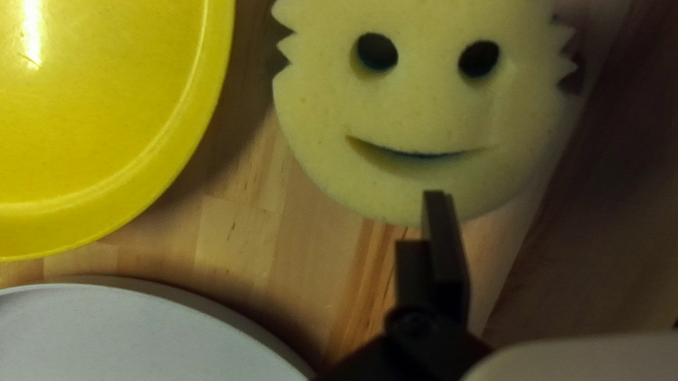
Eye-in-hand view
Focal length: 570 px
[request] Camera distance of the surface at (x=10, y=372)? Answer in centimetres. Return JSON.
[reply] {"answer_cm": 31.0}
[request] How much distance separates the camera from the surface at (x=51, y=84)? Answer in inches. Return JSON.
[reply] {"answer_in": 9.3}
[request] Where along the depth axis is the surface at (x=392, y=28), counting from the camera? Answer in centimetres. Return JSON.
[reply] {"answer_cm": 17.6}
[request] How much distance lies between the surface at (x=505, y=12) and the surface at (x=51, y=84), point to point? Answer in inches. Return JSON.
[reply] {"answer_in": 7.0}
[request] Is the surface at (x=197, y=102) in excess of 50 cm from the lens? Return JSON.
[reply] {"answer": false}
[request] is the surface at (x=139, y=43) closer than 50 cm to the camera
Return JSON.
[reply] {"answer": true}
